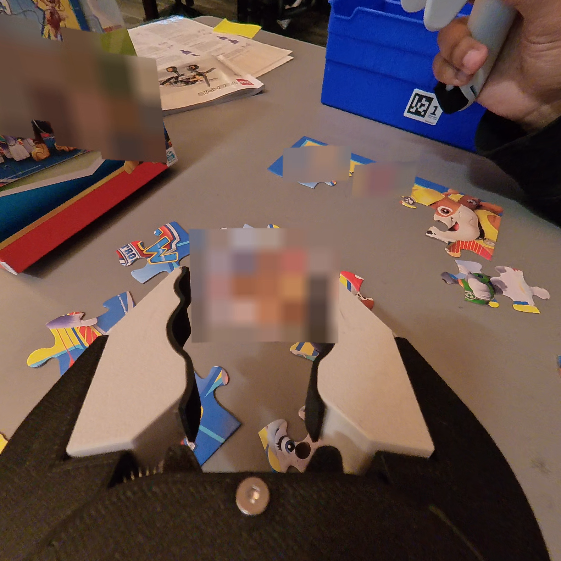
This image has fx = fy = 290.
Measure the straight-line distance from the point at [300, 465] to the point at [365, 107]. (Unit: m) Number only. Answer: 0.428
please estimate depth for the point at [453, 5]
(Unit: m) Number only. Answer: 0.209
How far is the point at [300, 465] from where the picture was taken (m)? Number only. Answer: 0.154
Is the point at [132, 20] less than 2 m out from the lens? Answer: no
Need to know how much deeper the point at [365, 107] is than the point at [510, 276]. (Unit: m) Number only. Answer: 0.145
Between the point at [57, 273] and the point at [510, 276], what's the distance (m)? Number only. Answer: 0.372
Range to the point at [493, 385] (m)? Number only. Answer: 0.199
